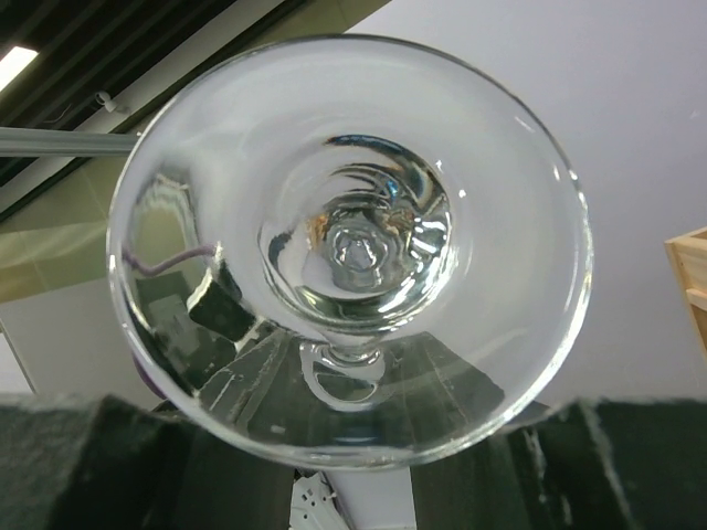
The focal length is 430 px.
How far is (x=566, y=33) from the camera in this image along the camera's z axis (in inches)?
23.42

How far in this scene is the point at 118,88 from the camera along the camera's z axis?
2.61 meters

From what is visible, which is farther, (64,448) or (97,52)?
(97,52)

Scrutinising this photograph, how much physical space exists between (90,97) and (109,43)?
1.517ft

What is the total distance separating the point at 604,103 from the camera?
595 millimetres

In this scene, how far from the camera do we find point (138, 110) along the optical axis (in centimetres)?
265.7

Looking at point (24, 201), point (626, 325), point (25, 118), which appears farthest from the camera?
point (24, 201)

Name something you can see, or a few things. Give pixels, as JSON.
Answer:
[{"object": "stem", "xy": [354, 375]}]

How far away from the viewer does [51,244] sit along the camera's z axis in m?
2.96

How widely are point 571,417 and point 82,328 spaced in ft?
7.89

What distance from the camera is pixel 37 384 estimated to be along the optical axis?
1.77 meters

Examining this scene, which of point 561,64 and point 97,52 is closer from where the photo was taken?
point 561,64

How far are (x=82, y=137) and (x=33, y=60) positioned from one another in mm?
2098

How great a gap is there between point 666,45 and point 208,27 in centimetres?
244.3

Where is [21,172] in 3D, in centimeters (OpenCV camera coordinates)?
(-226.8, -65.4, 288.3)

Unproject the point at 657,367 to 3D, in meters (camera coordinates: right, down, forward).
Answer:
(0.452, 0.147, 0.645)

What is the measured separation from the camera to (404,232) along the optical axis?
0.374 feet

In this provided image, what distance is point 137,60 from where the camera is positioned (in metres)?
2.45
